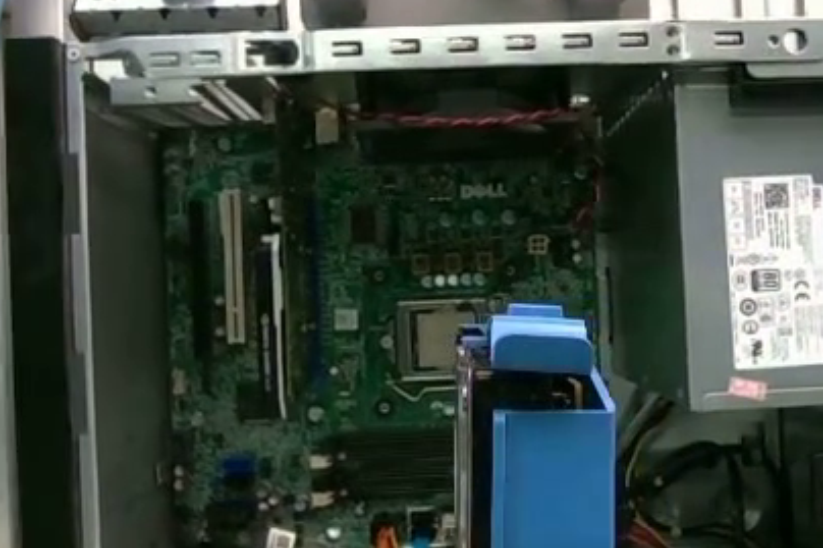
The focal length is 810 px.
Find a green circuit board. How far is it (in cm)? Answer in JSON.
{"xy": [326, 265], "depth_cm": 45.6}
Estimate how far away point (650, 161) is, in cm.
36.8
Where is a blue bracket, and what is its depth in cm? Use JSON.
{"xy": [553, 455], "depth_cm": 12.7}
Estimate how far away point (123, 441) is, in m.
0.383
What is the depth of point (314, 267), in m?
0.449
